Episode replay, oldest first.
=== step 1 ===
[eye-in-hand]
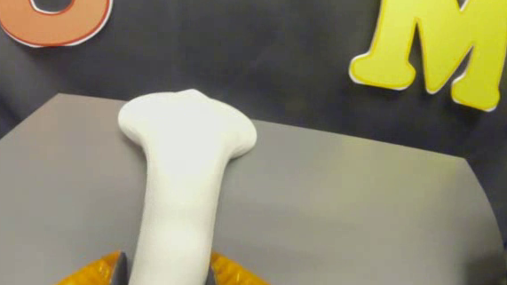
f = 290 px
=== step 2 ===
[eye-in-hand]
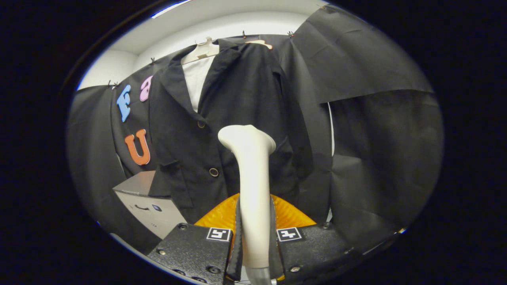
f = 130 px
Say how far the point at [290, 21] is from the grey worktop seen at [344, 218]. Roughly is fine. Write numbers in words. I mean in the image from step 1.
thirty-four centimetres
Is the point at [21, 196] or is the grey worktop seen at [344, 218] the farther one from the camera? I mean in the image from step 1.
the grey worktop seen at [344, 218]
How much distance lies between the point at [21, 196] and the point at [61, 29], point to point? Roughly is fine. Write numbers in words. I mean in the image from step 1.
forty centimetres
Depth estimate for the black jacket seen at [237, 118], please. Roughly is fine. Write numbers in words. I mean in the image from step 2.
twenty-seven centimetres
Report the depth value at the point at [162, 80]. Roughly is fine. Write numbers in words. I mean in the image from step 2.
twenty-three centimetres
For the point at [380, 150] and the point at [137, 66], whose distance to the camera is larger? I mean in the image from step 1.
the point at [137, 66]
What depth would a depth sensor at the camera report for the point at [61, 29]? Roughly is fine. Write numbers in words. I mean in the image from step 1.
thirty-six centimetres
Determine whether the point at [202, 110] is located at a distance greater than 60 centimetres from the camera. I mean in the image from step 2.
no
